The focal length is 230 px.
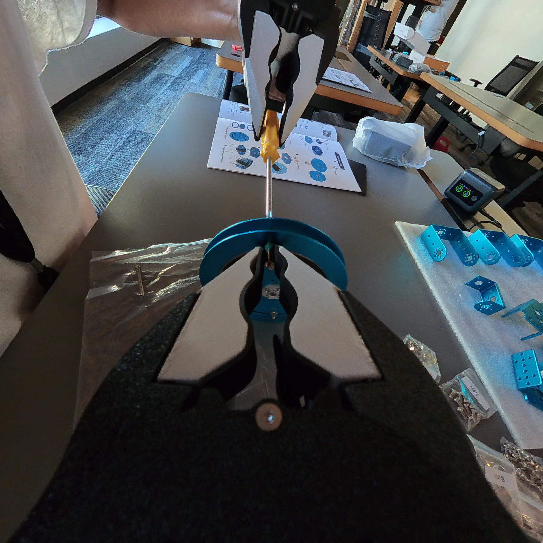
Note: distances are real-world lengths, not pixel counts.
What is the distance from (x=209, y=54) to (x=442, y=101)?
369.5 centimetres

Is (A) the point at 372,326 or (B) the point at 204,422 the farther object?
(A) the point at 372,326

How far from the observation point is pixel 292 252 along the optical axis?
0.16m

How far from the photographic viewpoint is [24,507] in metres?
0.13

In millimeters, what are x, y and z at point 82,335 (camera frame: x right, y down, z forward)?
(-161, 54, 193)

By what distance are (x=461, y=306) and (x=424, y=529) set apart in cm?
34.9

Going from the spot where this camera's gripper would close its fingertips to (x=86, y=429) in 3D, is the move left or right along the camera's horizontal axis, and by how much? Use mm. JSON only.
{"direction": "left", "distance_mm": 42}

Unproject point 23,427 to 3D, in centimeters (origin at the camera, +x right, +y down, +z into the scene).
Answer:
(-16.7, 10.5, 15.3)

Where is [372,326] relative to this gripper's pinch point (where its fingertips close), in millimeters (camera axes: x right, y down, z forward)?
(36, 34, -73)

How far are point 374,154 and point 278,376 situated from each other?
0.55 m

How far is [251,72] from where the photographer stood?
0.677ft

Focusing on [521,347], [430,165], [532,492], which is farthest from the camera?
[430,165]

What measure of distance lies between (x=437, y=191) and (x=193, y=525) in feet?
2.14

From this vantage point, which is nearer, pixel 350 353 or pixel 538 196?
pixel 350 353

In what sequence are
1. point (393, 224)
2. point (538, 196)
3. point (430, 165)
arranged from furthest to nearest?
point (538, 196)
point (430, 165)
point (393, 224)

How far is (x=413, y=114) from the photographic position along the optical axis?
2.27 meters

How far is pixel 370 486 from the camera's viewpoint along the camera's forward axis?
4.2 cm

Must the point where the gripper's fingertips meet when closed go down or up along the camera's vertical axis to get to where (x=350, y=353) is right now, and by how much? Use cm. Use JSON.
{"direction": "down", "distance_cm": 4.0}

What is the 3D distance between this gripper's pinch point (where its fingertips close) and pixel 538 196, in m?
2.39

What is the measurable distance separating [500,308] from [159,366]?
0.39 metres

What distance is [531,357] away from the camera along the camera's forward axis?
0.25 m

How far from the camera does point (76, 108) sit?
1.83 meters

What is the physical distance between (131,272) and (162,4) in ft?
1.20

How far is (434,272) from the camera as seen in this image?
333 millimetres

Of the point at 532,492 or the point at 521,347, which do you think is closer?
the point at 532,492

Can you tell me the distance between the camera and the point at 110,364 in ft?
0.60

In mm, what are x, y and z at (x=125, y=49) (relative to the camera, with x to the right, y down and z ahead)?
(-1585, -2416, 2477)
